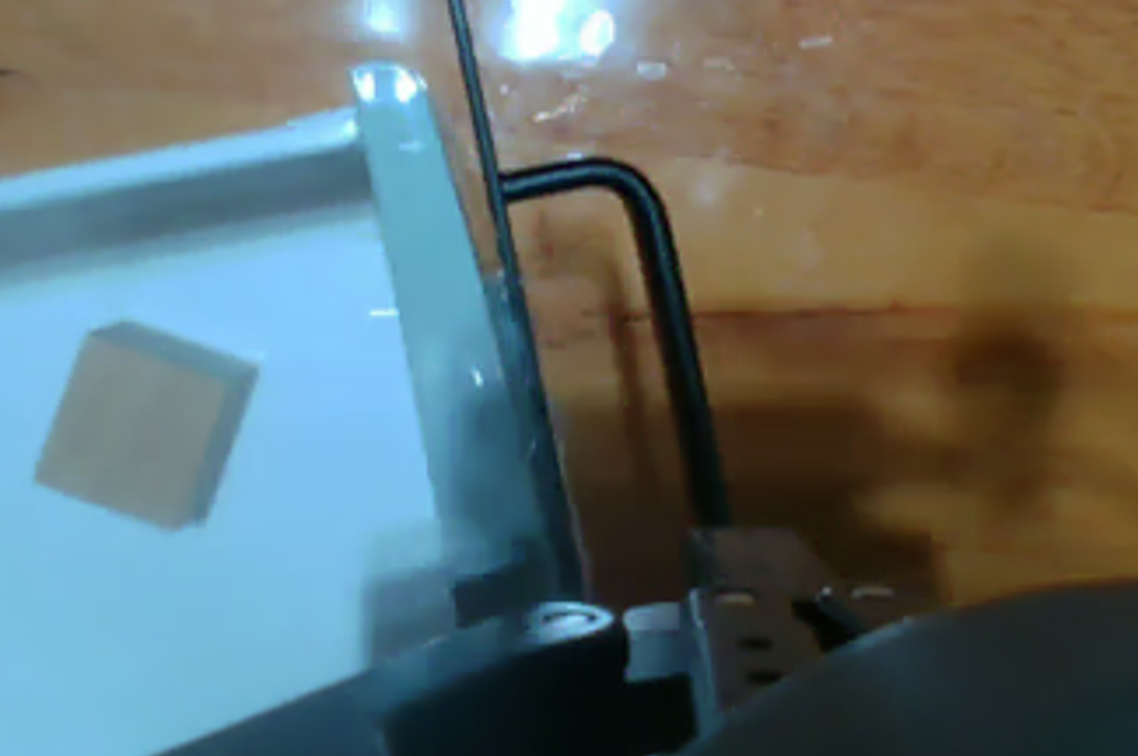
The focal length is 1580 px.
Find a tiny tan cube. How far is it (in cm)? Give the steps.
Position in the image: (141, 442)
Edges: (116, 507), (177, 336)
Apparent size = √((177 - 116)² + (507 - 336)²) = 182 px
Physical size ≈ 3.5 cm
Distance = focal length · physical size / apparent size = 1580 · 3.5 / 182 = 30.4 cm
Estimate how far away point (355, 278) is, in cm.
32.6
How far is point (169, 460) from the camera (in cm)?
29.8
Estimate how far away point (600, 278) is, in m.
0.429
